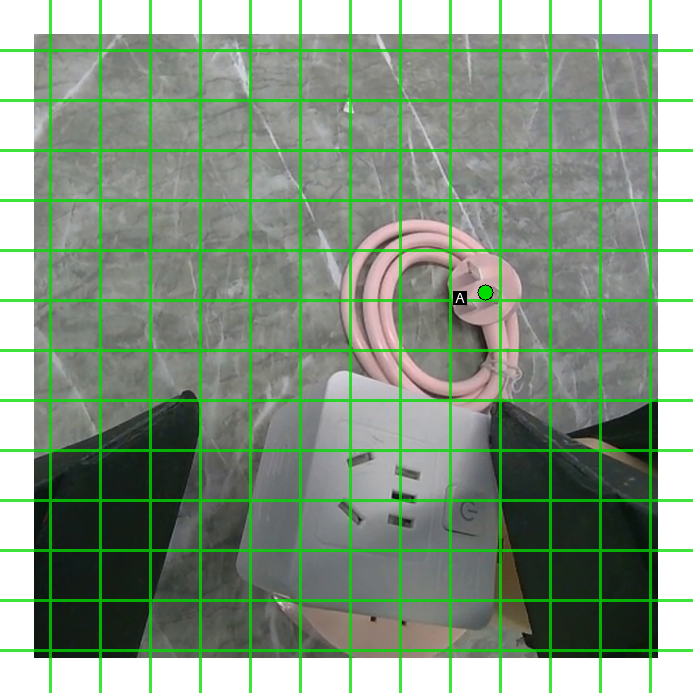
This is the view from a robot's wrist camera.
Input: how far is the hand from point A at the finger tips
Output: 5.3 inches
